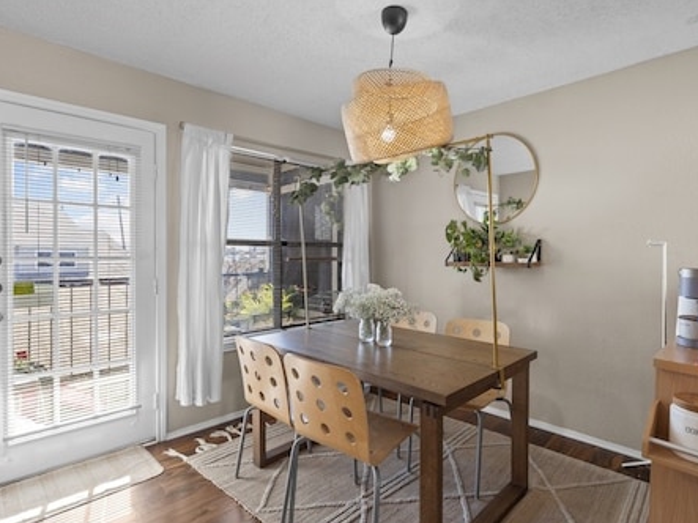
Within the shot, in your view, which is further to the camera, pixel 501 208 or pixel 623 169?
pixel 501 208

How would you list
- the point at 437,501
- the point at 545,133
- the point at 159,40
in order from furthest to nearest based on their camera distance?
the point at 545,133, the point at 159,40, the point at 437,501

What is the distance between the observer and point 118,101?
2.63 metres

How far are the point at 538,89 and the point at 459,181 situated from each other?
89 centimetres

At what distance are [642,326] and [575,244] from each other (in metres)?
0.64

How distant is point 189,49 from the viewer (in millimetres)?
2407

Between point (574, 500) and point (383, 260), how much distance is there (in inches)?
99.5

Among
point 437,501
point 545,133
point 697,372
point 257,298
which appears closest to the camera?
point 697,372

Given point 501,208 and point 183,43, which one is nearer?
point 183,43

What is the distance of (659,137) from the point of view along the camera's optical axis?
2224mm

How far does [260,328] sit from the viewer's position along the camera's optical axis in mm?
3450

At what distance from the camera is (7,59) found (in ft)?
7.49

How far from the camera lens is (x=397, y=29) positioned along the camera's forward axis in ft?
6.38

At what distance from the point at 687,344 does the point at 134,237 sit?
3.01 m

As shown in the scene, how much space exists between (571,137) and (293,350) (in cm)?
228

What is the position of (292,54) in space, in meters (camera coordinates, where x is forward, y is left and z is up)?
(2.40, 0.32, 1.23)

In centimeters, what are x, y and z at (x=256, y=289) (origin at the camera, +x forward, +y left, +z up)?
(343, 74, -22)

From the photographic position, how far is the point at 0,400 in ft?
7.62

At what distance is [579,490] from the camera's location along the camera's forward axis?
6.63 feet

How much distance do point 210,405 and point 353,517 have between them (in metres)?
1.53

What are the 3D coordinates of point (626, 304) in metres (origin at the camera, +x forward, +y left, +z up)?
(2.37, -1.75, -0.27)

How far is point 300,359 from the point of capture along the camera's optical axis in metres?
1.74
